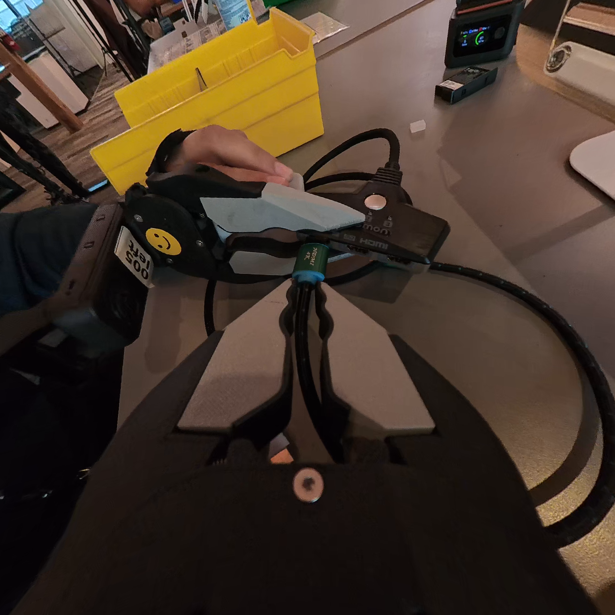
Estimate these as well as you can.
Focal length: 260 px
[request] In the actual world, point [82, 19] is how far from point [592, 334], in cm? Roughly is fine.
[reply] They're about 743 cm apart.
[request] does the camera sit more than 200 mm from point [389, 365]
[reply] no
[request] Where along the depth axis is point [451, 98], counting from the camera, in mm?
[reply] I'd estimate 308 mm.
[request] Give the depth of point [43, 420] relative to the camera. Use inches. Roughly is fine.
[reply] 13 in or so.
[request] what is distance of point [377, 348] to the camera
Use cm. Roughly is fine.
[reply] 9 cm.
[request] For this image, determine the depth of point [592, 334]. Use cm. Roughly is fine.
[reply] 16 cm or so.
